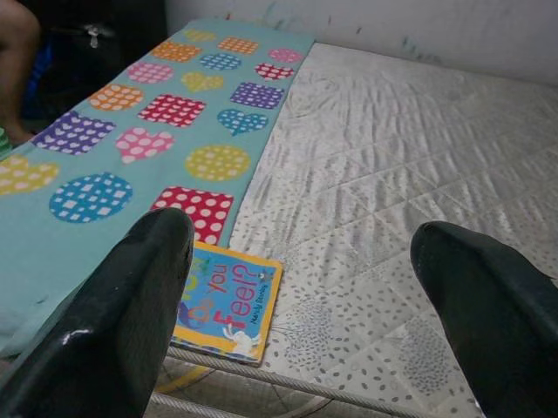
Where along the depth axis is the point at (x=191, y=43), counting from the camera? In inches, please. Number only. 47.0
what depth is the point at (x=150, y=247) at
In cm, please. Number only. 7.6
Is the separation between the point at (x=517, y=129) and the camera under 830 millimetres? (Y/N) N
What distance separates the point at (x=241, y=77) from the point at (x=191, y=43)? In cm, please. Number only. 27.3
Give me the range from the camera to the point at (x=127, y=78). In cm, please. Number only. 96.9
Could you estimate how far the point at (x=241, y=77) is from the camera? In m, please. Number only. 1.069
